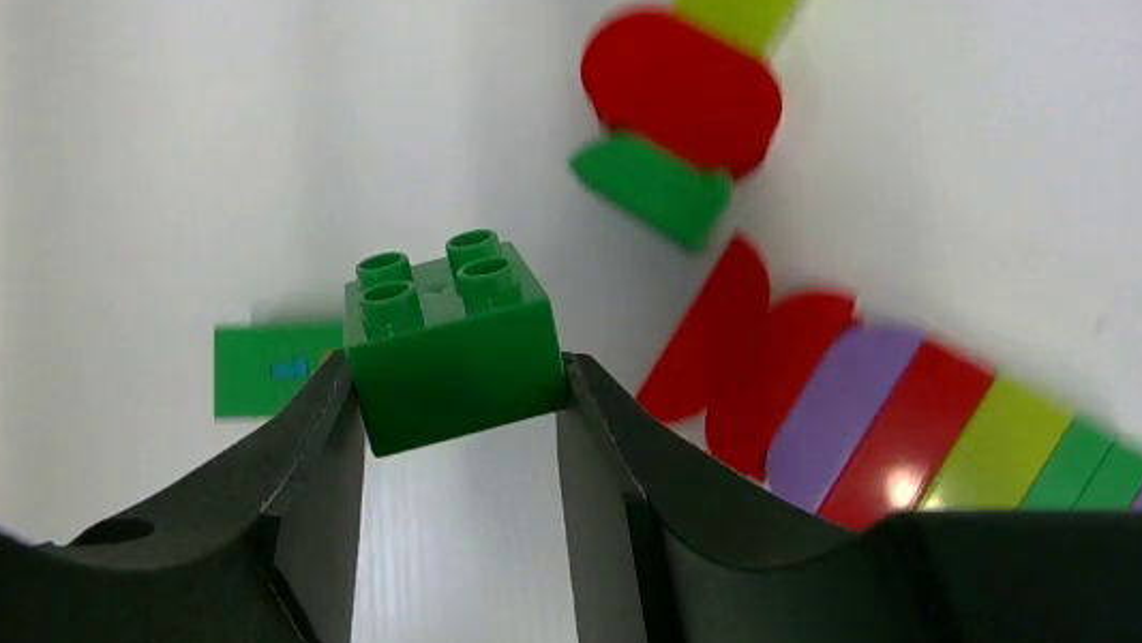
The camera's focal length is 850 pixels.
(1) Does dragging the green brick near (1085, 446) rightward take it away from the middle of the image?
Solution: yes
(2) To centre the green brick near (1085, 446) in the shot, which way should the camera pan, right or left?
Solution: right
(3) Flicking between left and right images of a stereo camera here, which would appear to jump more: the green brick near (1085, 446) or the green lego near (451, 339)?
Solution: the green lego
